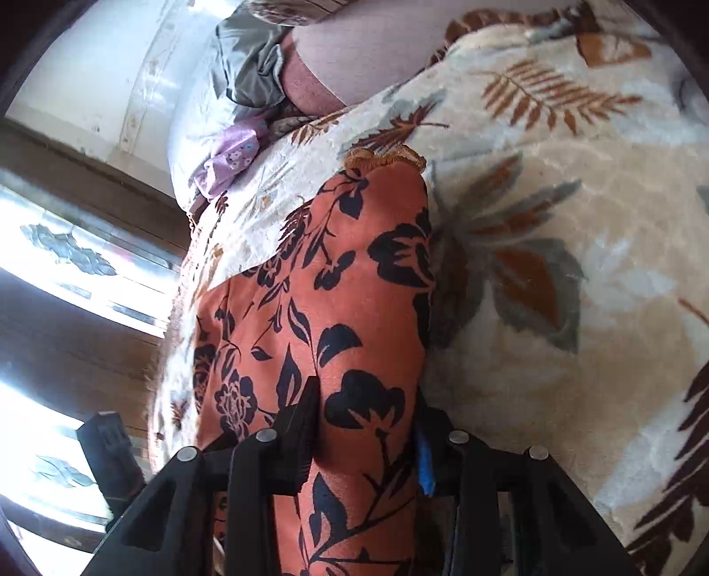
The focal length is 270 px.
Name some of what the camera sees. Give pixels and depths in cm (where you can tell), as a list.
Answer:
- blanket (577, 221): 11.2 cm
- bright window (67, 275)
- garment (336, 309): 11.8 cm

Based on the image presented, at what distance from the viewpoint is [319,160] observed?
33.9 centimetres

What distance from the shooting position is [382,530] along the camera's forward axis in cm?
7.8

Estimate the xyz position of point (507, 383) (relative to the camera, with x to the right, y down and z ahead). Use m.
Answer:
(0.073, 0.035, 0.117)

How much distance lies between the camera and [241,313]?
21.4 centimetres

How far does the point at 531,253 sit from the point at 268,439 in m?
0.15

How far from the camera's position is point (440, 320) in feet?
0.50

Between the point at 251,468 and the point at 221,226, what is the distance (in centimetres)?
59.1

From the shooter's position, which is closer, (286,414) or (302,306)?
(286,414)

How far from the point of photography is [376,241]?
121 millimetres

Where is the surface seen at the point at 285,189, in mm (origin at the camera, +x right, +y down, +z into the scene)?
(-111, -184, 370)

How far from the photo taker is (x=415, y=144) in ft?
0.71

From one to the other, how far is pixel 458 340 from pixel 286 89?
21.26 inches

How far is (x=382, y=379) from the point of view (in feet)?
0.32

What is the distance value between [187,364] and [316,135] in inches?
17.95

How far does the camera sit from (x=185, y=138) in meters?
0.55

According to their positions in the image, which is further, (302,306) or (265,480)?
(302,306)

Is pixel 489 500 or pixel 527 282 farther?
pixel 527 282
